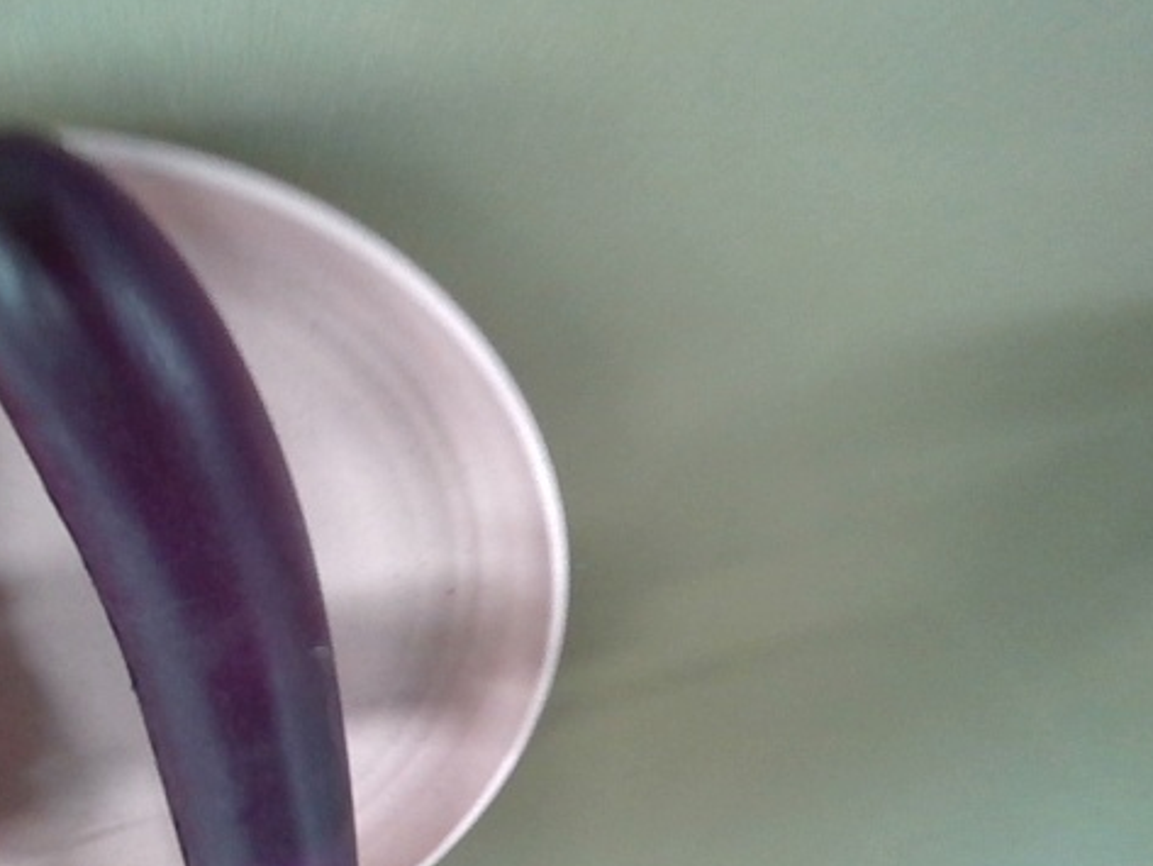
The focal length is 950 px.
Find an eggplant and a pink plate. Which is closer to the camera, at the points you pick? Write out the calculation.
Eggplant: at (115, 367), depth ~ 13.0 cm
Pink plate: at (403, 420), depth ~ 20.5 cm
Comparison: 13.0 < 20.5
Closer to the camera: eggplant
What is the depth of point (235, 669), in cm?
15.5
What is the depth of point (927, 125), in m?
0.225
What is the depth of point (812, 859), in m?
0.340
